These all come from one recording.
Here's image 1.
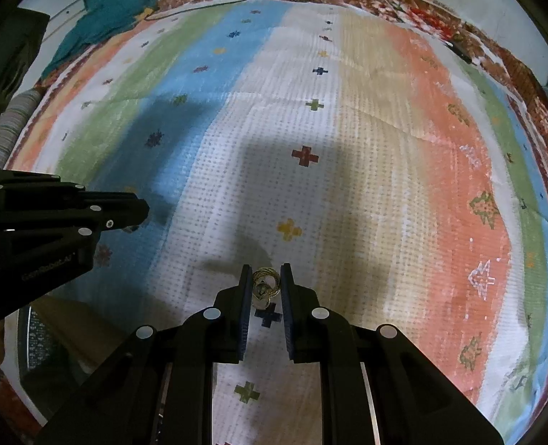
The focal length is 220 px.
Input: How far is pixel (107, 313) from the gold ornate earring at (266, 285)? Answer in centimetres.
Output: 13.3
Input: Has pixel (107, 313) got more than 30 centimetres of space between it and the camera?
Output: No
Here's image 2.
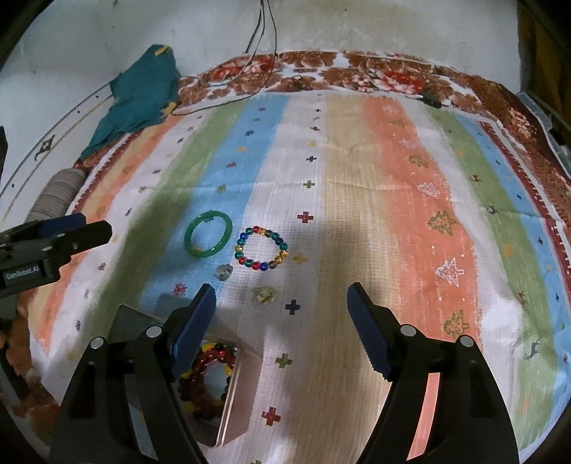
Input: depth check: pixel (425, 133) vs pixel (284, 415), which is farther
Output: pixel (425, 133)
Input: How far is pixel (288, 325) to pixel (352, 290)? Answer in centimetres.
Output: 12.0
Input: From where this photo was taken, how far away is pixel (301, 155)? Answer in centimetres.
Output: 35.5
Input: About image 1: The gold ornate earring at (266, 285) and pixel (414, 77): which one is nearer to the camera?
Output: gold ornate earring at (266, 285)
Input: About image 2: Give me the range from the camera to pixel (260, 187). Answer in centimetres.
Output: 32.4
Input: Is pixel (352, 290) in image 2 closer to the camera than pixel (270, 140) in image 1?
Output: Yes
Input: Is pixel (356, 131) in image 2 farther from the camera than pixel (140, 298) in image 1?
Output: Yes
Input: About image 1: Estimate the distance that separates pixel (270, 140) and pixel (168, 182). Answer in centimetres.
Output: 8.8
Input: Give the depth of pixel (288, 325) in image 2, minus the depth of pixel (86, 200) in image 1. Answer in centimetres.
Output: 11.0
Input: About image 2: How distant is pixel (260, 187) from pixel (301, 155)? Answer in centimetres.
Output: 9.3
